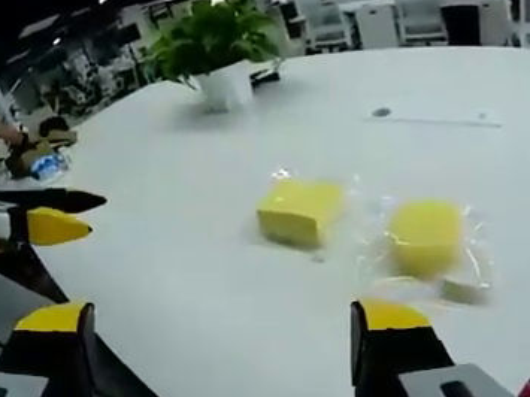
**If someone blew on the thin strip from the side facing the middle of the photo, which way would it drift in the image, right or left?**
right

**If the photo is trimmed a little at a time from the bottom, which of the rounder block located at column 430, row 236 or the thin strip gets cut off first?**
the rounder block

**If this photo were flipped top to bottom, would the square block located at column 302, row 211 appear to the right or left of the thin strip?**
left

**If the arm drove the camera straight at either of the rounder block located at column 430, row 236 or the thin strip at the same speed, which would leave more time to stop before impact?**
the thin strip

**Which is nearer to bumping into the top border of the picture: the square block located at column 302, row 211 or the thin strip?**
the thin strip

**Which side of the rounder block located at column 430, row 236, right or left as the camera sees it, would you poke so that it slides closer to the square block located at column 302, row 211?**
right

